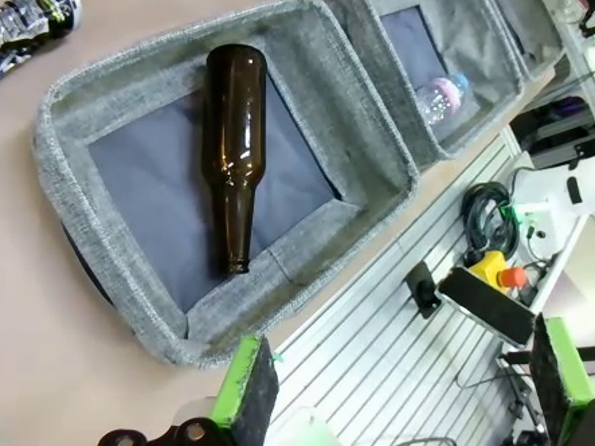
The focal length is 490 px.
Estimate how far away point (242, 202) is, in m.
0.398
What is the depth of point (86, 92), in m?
0.325
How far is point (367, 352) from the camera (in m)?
0.685
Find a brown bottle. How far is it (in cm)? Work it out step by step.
Location: (234, 98)
Endpoints: (230, 273), (236, 45)
Span in the image = √((236 − 230)² + (273 − 45)²) = 228 px
Actual span ≈ 19.6 cm
Depth = focal length × actual span / span in the image = 490 × 19.6 / 228 = 42.1 cm
